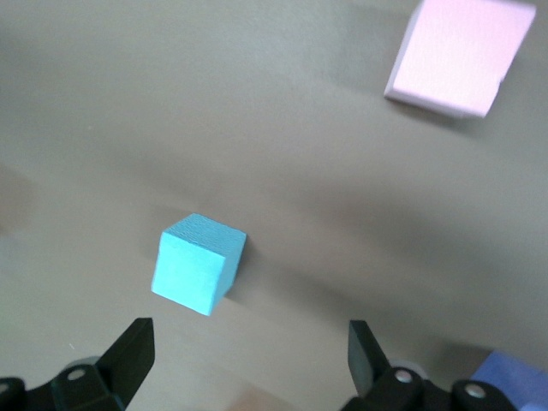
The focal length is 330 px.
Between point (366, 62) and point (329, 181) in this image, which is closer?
point (366, 62)

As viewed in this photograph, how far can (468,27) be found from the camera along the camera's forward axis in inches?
8.11

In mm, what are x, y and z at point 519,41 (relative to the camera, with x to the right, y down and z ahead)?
(150, -102, 202)

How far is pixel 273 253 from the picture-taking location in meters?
0.332

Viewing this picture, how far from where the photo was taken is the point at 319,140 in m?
0.294

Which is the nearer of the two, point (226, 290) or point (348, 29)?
point (348, 29)

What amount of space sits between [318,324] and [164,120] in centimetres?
25.5

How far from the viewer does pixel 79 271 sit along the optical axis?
0.398 m

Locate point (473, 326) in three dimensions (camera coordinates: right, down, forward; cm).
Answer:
(18.1, 11.0, 30.2)

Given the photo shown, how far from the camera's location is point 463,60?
0.211m

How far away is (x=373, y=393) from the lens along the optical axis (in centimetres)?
9.6

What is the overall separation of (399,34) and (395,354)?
29.2 centimetres

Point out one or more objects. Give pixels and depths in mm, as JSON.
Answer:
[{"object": "block", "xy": [197, 264], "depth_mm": 286}]

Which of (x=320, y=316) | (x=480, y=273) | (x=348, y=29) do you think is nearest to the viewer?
(x=348, y=29)

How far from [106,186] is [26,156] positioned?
0.107 meters

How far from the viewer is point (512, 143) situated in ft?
0.845

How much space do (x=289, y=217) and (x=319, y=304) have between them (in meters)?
0.094

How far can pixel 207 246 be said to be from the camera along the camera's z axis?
287mm
